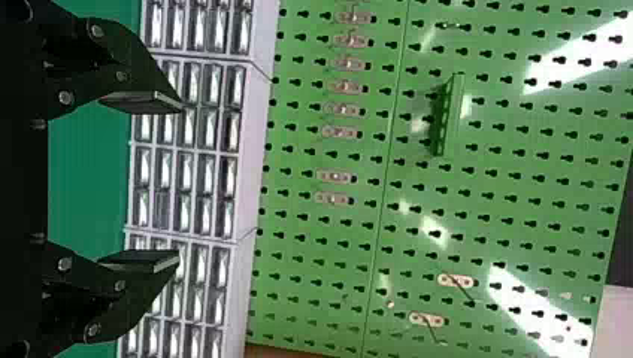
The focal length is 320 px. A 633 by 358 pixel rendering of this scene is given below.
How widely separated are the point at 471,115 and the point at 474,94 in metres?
0.045

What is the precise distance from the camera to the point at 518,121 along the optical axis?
26.82 inches

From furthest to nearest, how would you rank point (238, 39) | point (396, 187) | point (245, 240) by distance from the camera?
point (396, 187)
point (245, 240)
point (238, 39)

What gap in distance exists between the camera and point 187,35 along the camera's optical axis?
580 mm

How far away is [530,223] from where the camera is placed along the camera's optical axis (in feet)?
2.341

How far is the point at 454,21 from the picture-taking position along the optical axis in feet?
2.226

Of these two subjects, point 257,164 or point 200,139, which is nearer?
point 200,139

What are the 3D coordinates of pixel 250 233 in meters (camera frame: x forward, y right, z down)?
(0.698, -0.147, 0.111)

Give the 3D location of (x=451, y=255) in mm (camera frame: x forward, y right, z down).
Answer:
(719, 299, 166)

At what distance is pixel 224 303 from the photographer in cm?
60.6

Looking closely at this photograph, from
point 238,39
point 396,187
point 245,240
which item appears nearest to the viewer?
point 238,39

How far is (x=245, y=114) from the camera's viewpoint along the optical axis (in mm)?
584

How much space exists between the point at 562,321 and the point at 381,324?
39.8 cm

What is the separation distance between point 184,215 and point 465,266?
604 mm

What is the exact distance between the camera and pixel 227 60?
0.576 m

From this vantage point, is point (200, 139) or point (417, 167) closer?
point (200, 139)

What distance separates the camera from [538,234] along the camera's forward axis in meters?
0.695

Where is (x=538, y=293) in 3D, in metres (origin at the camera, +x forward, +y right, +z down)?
(0.719, 0.497, 0.251)

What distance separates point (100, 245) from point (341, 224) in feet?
1.543

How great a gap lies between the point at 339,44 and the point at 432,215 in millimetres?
431

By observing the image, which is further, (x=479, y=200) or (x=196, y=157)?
(x=479, y=200)

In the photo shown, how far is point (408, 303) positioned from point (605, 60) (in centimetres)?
66.0

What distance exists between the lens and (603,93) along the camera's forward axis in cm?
66.0
